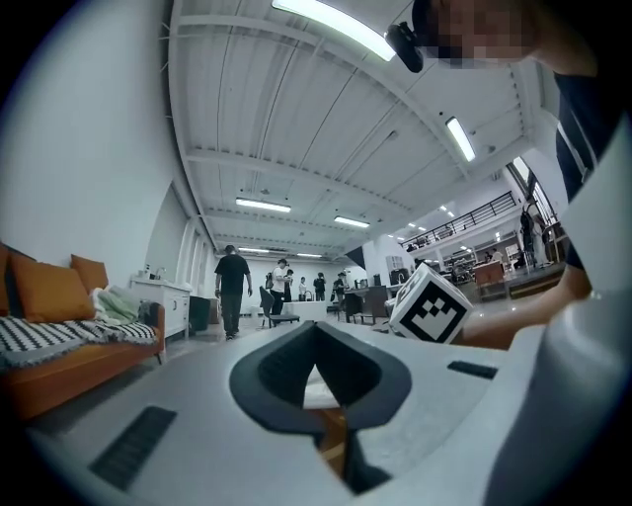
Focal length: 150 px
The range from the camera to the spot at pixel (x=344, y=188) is 2.98 m.
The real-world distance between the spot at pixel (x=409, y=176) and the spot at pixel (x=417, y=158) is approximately 0.52 m.
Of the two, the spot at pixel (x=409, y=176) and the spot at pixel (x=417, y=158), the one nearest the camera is the spot at pixel (x=417, y=158).
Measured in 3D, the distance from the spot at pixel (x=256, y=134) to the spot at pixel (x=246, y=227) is 2.97 m.
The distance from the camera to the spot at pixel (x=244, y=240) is 4.81 m.
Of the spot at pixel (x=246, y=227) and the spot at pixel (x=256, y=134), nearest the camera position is the spot at pixel (x=256, y=134).
